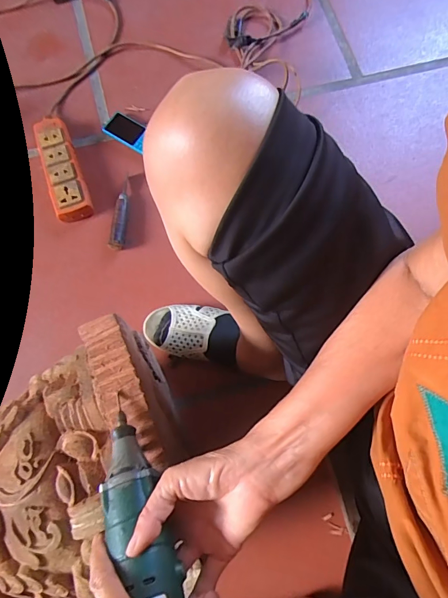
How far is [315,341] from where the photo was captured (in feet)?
1.109

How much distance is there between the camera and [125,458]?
1.106ft

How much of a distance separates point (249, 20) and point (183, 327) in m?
0.683

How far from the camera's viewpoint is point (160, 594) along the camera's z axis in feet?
0.914

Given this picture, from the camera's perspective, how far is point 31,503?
14.76 inches

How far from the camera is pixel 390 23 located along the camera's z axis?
81.5 cm

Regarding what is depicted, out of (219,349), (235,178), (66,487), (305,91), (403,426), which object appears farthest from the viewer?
(305,91)

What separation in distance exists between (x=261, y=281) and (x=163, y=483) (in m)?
0.182

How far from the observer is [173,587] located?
0.942ft

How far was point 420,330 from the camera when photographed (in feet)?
0.865

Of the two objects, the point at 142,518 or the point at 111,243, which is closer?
the point at 142,518

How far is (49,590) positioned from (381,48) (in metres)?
1.041

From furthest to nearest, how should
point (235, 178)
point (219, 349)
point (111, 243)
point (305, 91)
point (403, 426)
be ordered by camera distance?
1. point (305, 91)
2. point (111, 243)
3. point (219, 349)
4. point (403, 426)
5. point (235, 178)

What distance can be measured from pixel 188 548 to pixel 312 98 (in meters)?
0.785

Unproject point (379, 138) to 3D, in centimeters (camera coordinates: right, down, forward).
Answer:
(30.4, -31.4, 74.0)

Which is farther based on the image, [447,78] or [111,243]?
[447,78]

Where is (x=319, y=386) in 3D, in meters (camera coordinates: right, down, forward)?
(0.079, 0.072, 0.312)

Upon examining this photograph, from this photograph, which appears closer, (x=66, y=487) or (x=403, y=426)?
(x=403, y=426)

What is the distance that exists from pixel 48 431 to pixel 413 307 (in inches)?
15.03

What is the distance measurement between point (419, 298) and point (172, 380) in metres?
0.422

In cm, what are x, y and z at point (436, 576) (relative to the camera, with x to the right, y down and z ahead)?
(15.3, 19.9, 27.2)

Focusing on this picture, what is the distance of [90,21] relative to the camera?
806 millimetres

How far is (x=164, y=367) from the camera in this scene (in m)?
0.615
